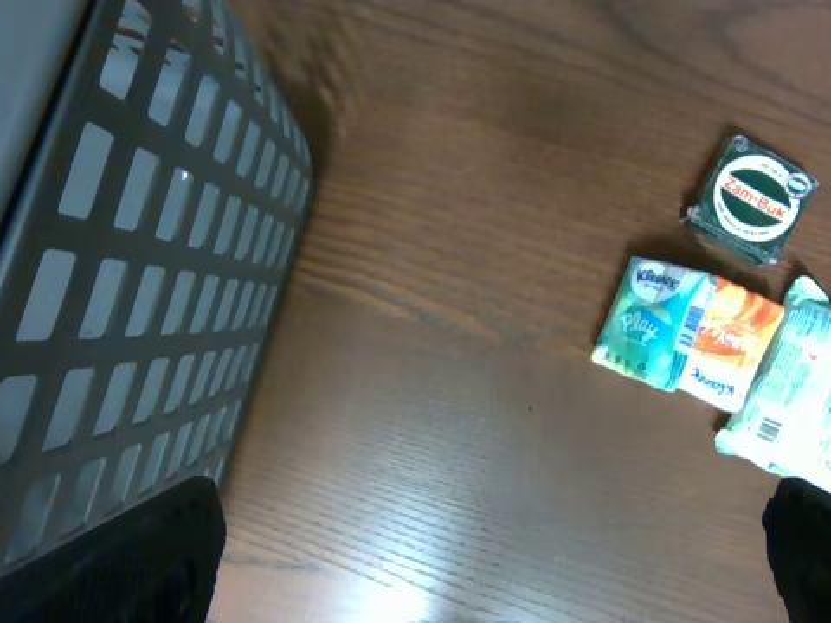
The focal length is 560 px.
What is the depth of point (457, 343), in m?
0.383
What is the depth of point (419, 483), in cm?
38.0
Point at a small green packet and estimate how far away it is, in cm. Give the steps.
Position in the image: (755, 196)
Opposite edges: (725, 247), (780, 156)
Span in pixels = √((780 - 725)² + (247 - 156)²) = 106 px
Actual span ≈ 6.7 cm
Depth = focal length × actual span / span in pixels = 560 × 6.7 / 106 = 35.4 cm
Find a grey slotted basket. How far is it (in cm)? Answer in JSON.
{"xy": [94, 366], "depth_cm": 18.8}
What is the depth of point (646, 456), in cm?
37.8
